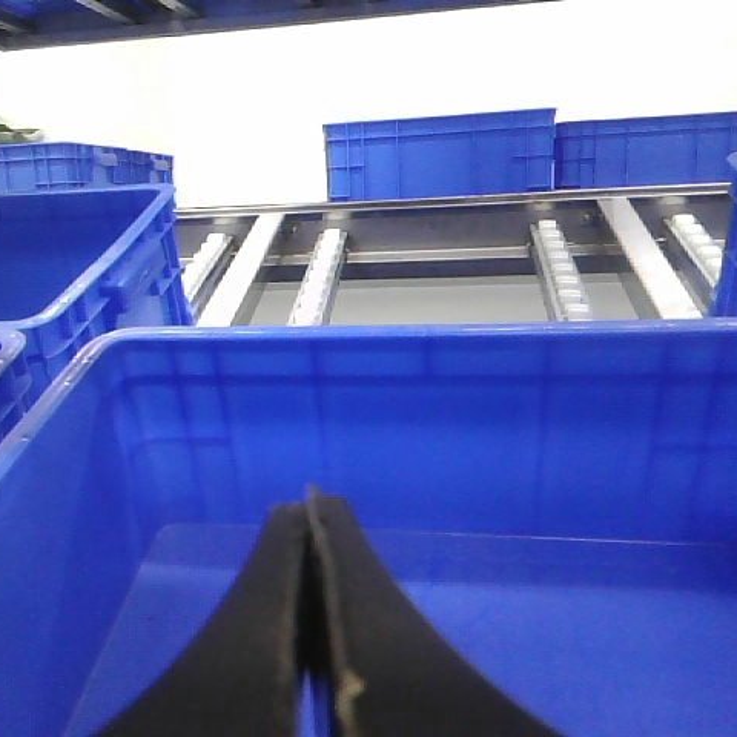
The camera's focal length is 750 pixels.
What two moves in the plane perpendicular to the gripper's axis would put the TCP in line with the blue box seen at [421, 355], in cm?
Shift 7.2 centimeters right and 9.3 centimeters down.
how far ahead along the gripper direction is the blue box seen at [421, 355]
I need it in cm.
Roughly 33.1 centimeters ahead of the tips.
